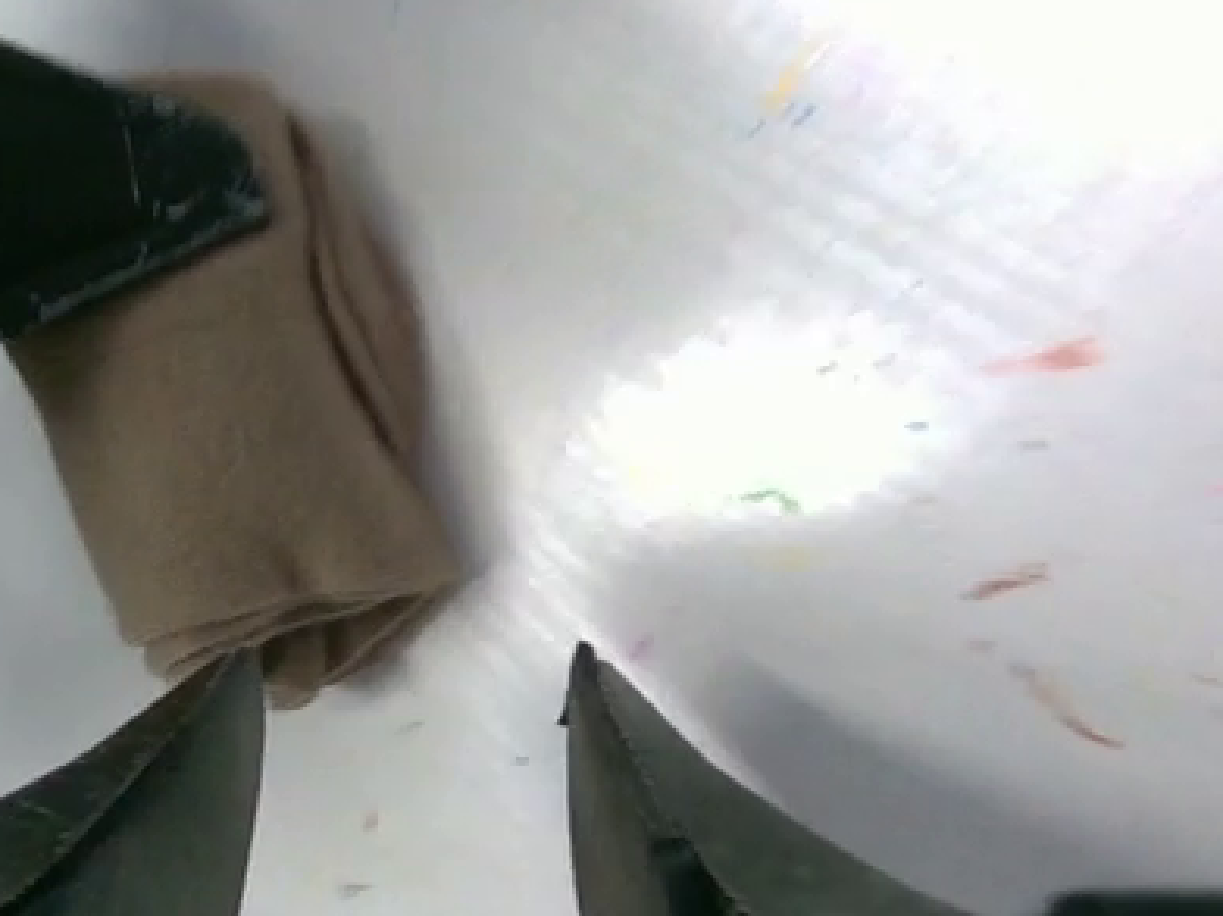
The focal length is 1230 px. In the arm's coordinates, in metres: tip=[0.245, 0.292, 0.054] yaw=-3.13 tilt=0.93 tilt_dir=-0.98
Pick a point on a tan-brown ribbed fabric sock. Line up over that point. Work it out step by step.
Tan-brown ribbed fabric sock: pixel (229, 407)
Where the gripper would land: (588, 627)
Error right in the image ≈ -0.041 m
Error up in the image ≈ 0.032 m
Image right, in the arm's axes = (cos(yaw), sin(yaw)) = (cos(-3.13), sin(-3.13)) = (-1.000, -0.012)
Image up, in the arm's axes = (-sin(yaw), cos(yaw)) = (0.012, -1.000)
Move = error right × image right + error up × image up = -0.041 × (-1.000, -0.012) + 0.032 × (0.012, -1.000) = (0.041, -0.032) m
Goal = tip + move = (0.245, 0.292) + (0.041, -0.032) = (0.286, 0.260) m
Length of the move = √(0.041² + (-0.032)²) = 0.052 m
Lined up before moving (within 0.02 m)? 0.052 ≥ 0.02, so no
